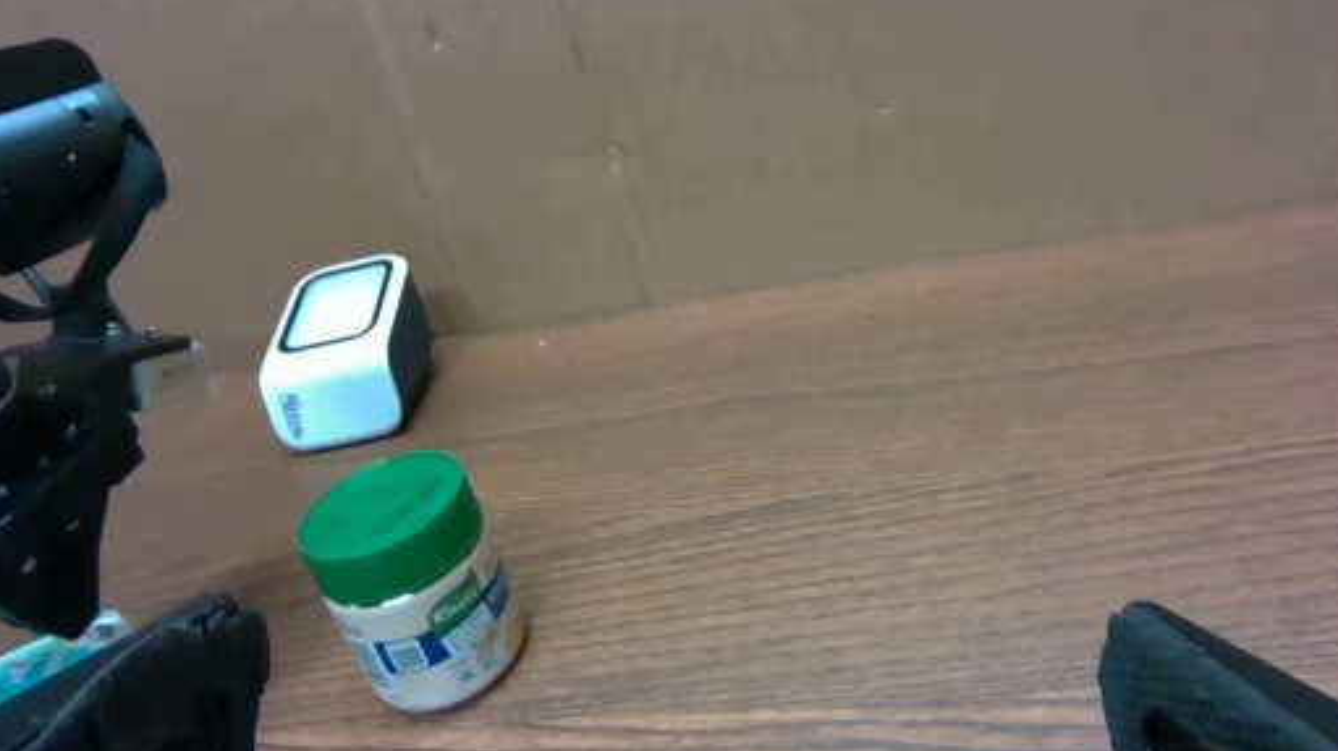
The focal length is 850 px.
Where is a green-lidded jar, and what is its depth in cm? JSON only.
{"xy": [396, 542], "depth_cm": 30.2}
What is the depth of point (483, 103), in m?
0.60
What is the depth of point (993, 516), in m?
0.36
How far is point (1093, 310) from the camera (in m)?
0.50
